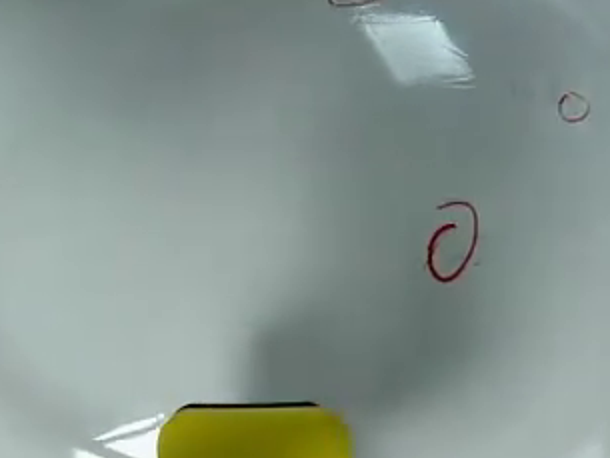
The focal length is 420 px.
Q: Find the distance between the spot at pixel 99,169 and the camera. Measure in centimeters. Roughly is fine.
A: It's about 19 cm away.
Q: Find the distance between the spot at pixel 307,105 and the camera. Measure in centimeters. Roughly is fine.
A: It's about 21 cm away.
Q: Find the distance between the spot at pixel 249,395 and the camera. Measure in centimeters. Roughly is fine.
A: It's about 17 cm away.
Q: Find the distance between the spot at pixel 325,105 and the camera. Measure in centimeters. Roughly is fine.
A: It's about 21 cm away.
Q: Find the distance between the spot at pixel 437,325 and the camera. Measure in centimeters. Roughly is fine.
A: It's about 19 cm away.
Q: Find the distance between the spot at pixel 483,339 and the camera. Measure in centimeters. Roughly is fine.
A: It's about 19 cm away.
